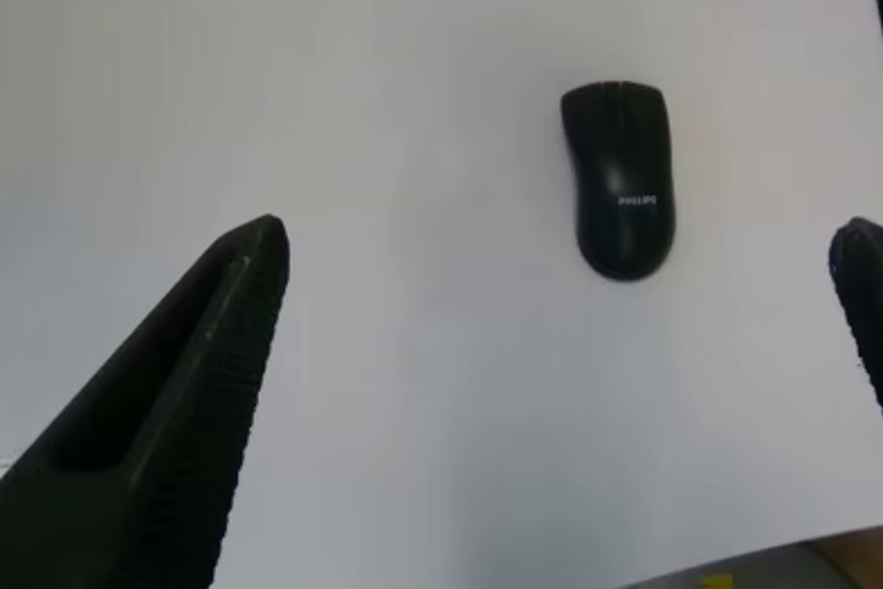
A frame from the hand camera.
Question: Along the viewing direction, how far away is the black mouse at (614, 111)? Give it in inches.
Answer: Close to 15.4 in.

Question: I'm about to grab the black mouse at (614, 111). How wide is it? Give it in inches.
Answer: Roughly 1.9 in.

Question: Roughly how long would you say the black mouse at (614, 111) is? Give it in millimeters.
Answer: 109 mm or so.

